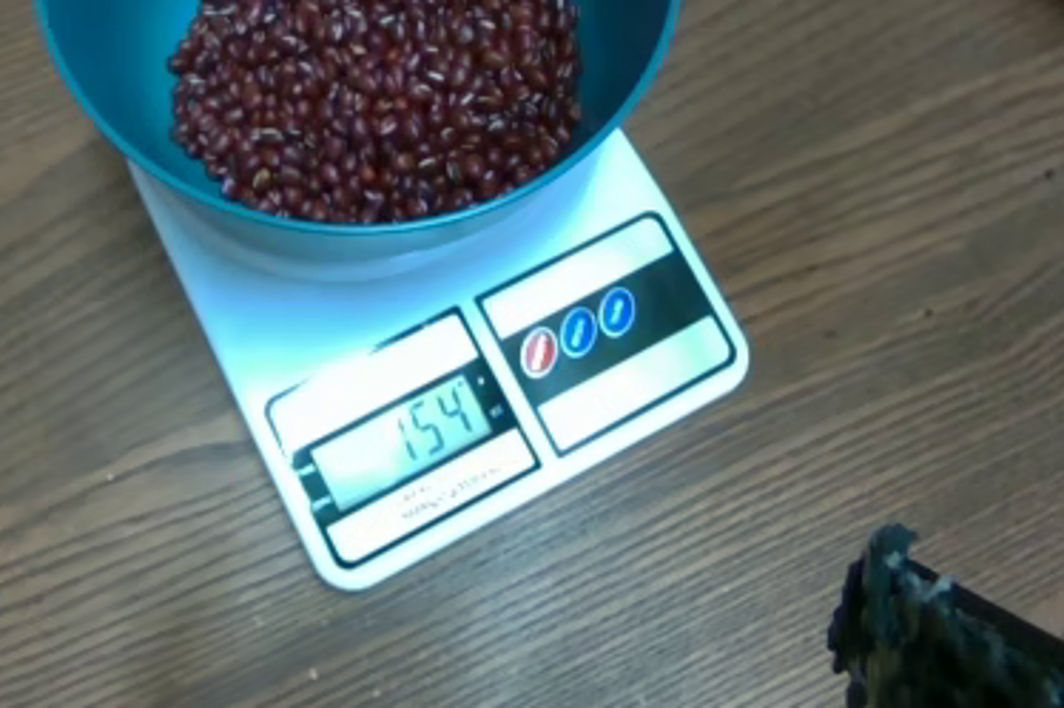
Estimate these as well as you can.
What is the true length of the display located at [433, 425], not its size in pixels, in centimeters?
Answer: 5.2 centimeters
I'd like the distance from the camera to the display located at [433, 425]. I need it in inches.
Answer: 11.3 inches
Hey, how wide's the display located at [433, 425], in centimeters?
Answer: 2.2 centimeters
